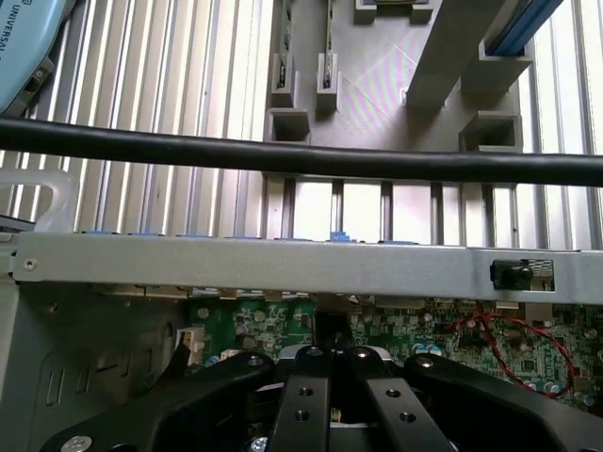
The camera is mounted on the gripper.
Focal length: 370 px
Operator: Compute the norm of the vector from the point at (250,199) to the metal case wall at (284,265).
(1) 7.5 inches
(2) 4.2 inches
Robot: (1) 7.5 inches
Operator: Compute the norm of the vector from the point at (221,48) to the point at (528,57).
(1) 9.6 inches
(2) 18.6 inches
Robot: (1) 9.6 inches
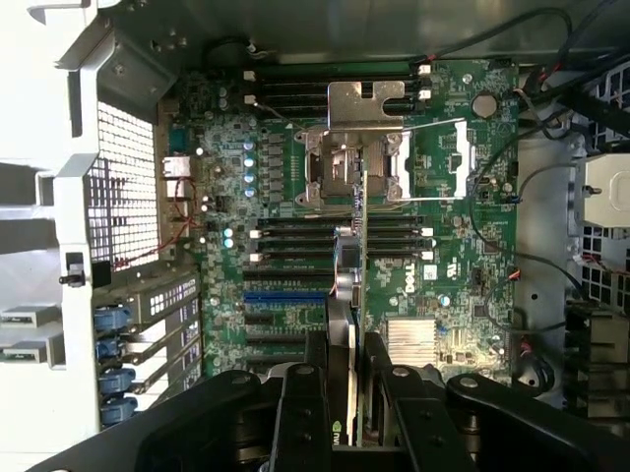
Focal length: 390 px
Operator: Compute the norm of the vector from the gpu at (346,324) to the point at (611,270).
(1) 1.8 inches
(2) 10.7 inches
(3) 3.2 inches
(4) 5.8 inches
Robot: (2) 10.7 inches
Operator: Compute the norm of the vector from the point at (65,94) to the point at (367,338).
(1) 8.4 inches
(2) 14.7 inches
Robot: (1) 8.4 inches
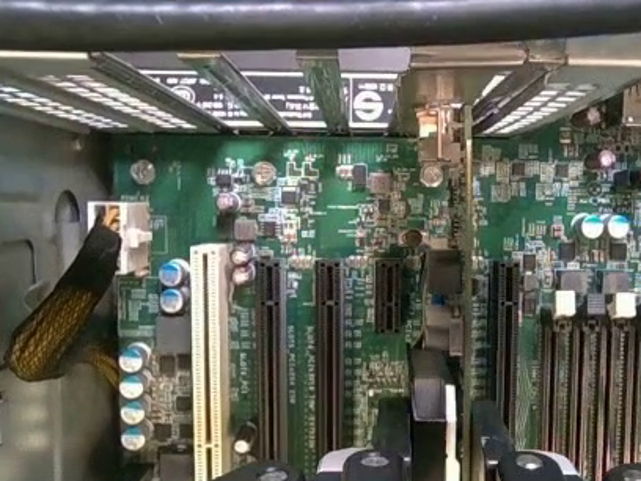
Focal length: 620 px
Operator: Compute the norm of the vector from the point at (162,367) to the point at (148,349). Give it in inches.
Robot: 0.3 inches
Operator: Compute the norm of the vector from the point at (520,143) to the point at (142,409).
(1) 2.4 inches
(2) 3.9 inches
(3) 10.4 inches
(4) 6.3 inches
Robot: (4) 6.3 inches
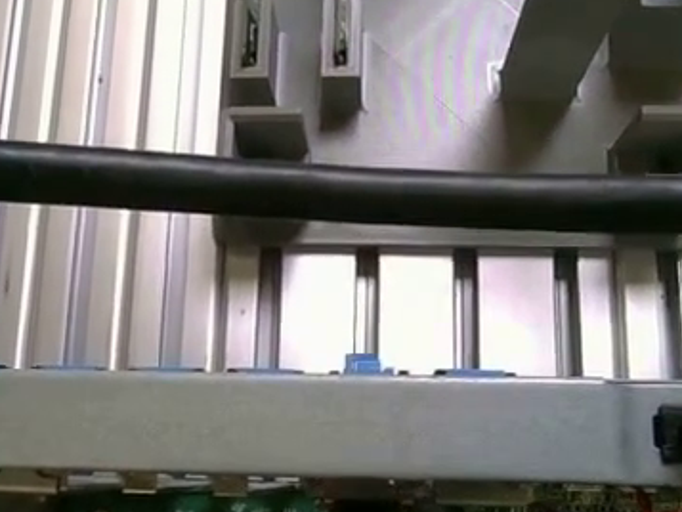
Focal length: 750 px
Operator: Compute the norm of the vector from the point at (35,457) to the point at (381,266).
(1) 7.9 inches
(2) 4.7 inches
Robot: (1) 7.9 inches
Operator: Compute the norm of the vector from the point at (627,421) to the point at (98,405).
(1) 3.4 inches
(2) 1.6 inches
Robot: (1) 3.4 inches
